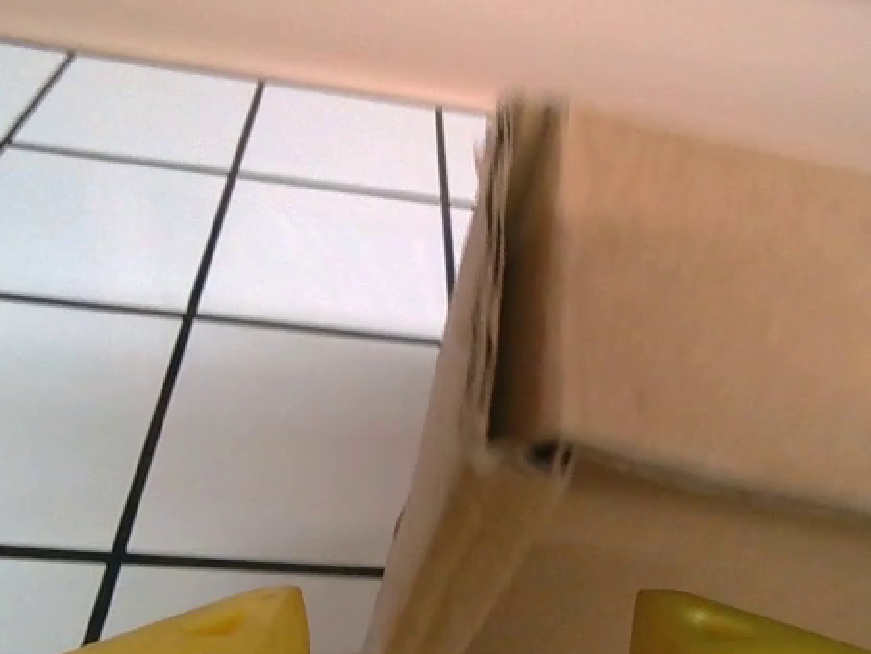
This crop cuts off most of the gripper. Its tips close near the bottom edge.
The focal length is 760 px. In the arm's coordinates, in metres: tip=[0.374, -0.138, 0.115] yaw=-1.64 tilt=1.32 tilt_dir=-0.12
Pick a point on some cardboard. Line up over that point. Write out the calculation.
Cardboard: pixel (766, 383)
Spot straight below the gripper: (469, 625)
Gap right in the image: about 0.017 m
Gap up in the image: about 0.001 m
Image right, in the arm's axes = (cos(yaw), sin(yaw)) = (cos(-1.64), sin(-1.64)) = (-0.069, -0.998)
Image up, in the arm's axes = (-sin(yaw), cos(yaw)) = (0.998, -0.069)
Move = gap right * image right + gap up * image up = 0.017 * (-0.069, -0.998) + 0.001 * (0.998, -0.069) = (0.000, -0.017) m
Goal = tip + move = (0.374, -0.138) + (0.000, -0.017) = (0.374, -0.155) m
Distance to move = sqrt(0.000^2 + (-0.017)^2) = 0.017 m
Lined up to begin with (within 0.02 m)? 0.017 < 0.02, so yes
